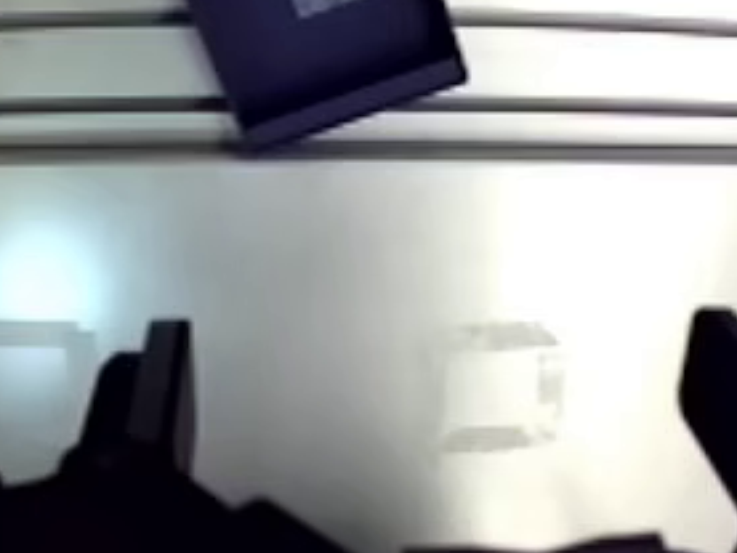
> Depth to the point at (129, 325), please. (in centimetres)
About 60.7 cm.
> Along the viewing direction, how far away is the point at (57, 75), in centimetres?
About 54.3 cm.
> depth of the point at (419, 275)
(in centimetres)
About 60.7 cm.
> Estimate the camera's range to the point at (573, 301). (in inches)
About 24.7 in.
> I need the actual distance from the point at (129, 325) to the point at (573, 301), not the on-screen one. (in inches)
About 10.7 in.
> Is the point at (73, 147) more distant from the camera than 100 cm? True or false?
False.
